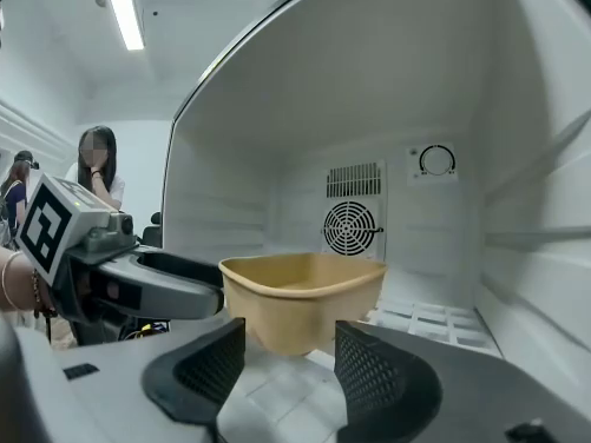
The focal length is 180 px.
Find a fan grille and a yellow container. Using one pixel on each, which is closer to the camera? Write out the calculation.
Fan grille: at (350, 229), depth ≈ 25.2 cm
Yellow container: at (290, 299), depth ≈ 9.5 cm
Comparison: 9.5 < 25.2
Answer: yellow container
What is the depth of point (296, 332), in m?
0.098
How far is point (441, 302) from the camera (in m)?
0.175
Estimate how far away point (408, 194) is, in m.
0.207
